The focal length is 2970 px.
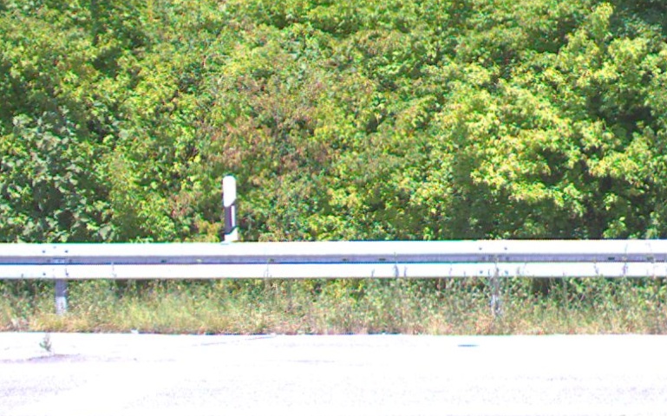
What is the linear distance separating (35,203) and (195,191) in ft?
5.56

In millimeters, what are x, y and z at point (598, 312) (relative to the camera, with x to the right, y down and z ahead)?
(2225, 877, 24915)

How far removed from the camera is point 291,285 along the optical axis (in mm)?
25829

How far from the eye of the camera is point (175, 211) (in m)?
28.2

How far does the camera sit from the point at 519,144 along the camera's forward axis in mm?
27074

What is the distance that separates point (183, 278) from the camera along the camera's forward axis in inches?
1050

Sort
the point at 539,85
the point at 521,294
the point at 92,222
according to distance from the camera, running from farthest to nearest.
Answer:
the point at 92,222 > the point at 539,85 > the point at 521,294

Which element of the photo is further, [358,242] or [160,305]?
[358,242]

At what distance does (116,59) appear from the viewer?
29011 millimetres

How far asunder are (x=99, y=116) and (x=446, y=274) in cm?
482

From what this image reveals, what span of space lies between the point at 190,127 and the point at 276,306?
12.2 feet

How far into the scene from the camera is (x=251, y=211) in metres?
28.6

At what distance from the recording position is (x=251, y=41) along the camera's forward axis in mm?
29991

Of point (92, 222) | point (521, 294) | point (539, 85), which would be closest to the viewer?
point (521, 294)

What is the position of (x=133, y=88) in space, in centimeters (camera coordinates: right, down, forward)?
(-190, -113, 2839)

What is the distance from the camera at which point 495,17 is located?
29.2 metres

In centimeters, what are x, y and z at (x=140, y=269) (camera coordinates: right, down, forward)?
(-168, 53, 2627)

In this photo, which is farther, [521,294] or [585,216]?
[585,216]

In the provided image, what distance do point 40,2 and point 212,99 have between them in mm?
1981

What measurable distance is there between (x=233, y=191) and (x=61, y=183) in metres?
1.68

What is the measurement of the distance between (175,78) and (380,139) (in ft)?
7.09

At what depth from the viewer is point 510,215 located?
27.5m
